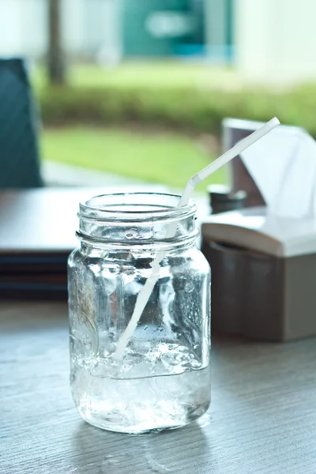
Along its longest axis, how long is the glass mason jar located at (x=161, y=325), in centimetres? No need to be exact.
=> Estimated 13 centimetres.
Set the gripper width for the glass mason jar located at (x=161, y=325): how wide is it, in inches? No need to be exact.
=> It measures about 3 inches.
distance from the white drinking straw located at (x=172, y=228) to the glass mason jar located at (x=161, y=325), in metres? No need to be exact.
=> 0.06 metres
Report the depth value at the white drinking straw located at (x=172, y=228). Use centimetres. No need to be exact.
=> The white drinking straw located at (x=172, y=228) sits about 62 centimetres away.
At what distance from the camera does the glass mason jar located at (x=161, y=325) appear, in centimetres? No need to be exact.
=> About 64 centimetres.
